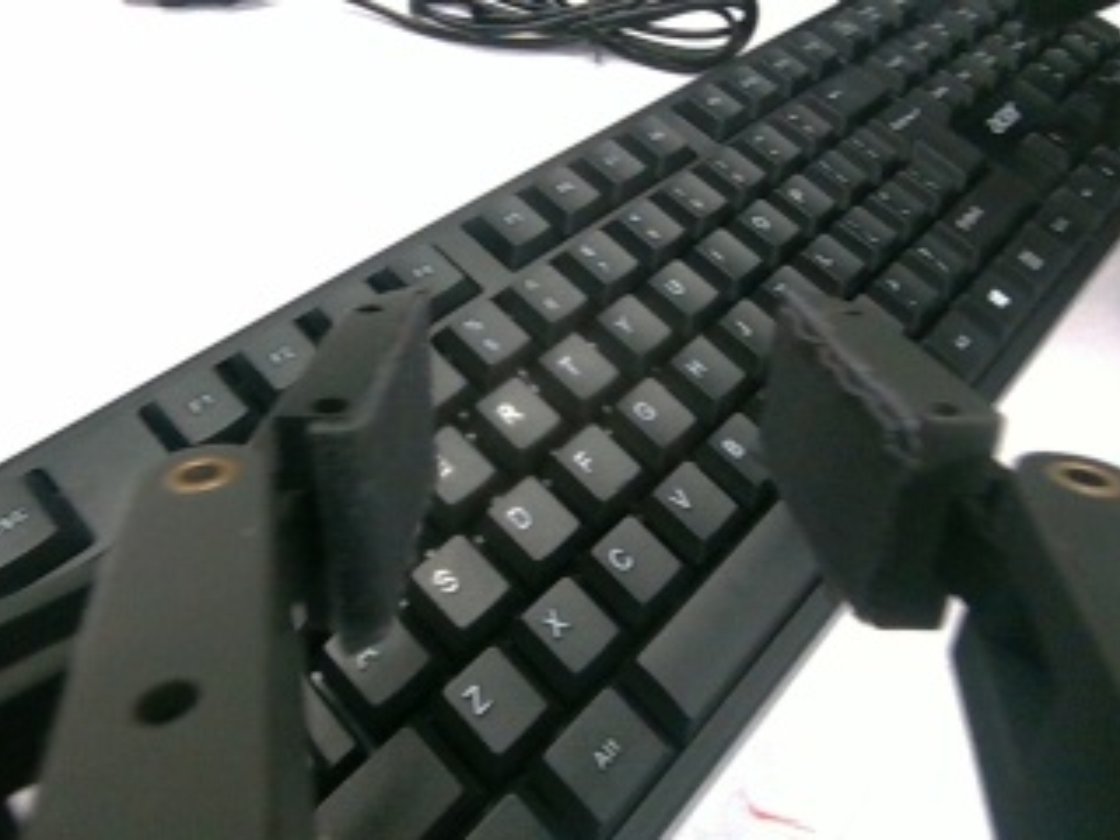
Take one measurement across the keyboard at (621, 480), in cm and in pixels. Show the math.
True size ≈ 13.4 cm
Opposite edges: (468, 205), (754, 719)
Size in pixels = √((754 − 468)² + (719 − 205)²) = 588 px
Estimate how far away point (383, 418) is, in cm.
8.4
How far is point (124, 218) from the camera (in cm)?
19.6
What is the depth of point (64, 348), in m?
0.172
